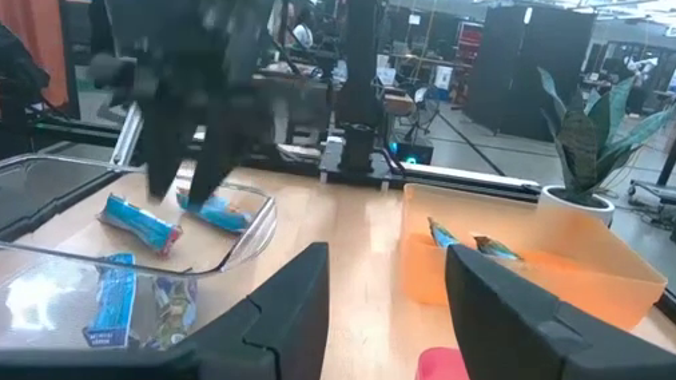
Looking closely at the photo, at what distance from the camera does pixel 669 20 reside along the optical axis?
388.5cm

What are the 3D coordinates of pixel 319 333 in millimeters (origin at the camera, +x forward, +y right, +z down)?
(91, -4, 30)

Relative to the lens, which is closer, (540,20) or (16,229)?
(16,229)

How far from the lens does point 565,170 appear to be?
1.968 ft

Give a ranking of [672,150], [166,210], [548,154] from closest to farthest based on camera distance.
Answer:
[166,210]
[672,150]
[548,154]

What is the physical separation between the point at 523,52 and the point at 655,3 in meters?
1.210

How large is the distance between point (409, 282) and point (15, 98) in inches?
28.52

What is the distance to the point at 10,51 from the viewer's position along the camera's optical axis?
68.6 cm

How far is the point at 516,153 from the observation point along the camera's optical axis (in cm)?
370.7

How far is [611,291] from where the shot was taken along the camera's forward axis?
0.403 meters

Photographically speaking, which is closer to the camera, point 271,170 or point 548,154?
point 271,170

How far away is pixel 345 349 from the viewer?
0.359 meters

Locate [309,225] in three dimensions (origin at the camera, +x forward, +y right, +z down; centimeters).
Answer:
(58.0, -3.8, 4.8)

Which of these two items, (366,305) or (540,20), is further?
(540,20)

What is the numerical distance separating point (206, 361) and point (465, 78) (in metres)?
4.638

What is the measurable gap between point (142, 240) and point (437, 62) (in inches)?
166.41

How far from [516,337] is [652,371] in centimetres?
2.7

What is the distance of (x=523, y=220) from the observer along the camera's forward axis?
0.591m

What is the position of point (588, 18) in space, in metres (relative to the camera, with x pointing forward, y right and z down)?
(3.920, 2.283, -1.561)

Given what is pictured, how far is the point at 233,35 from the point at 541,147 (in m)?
4.217

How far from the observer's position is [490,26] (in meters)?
4.158

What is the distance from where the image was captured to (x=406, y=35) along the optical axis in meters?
4.297

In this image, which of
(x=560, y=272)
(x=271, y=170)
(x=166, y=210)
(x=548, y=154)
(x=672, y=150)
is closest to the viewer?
(x=560, y=272)
